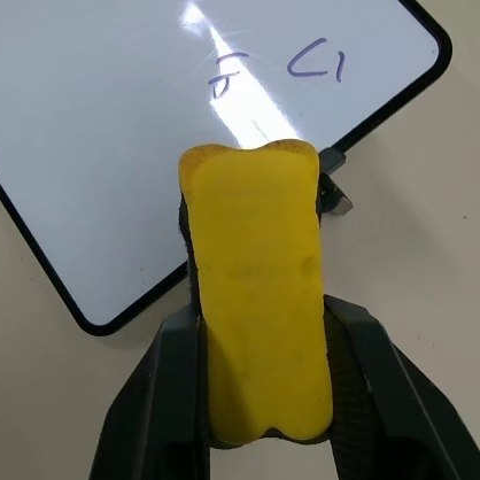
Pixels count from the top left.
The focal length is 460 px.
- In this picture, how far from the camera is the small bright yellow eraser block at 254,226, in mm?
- ~88 millimeters
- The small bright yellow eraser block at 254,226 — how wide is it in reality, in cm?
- ~2.3 centimeters
